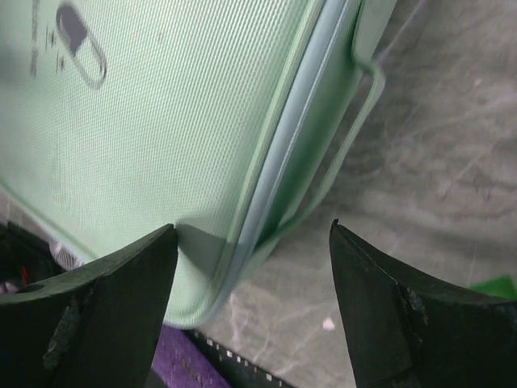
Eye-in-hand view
The approach-axis offset between the TCP and the pill logo at (81, 44) is 6.0 cm.
I need to move sideways to line up with the pill logo at (81, 44), and the move is 7.8 cm to the left.
